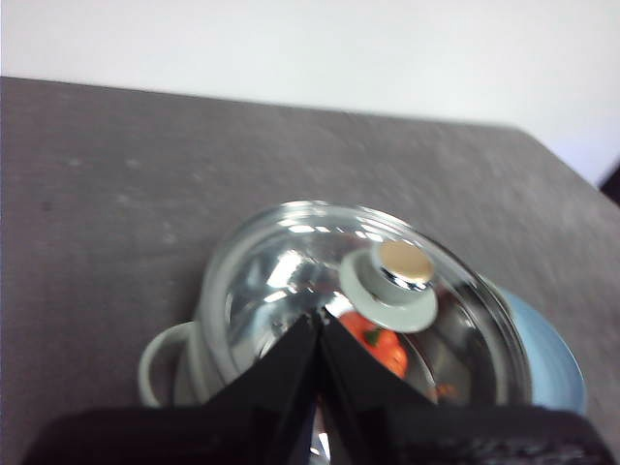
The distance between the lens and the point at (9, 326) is 371mm.
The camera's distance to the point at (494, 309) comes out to 367mm.
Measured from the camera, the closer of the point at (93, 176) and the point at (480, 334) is the point at (480, 334).
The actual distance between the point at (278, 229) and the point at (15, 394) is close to 237mm.
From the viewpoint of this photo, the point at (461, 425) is 54mm away.
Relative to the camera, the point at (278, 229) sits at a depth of 356mm.
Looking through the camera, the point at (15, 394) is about 335mm away.
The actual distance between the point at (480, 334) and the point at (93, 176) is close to 465mm.
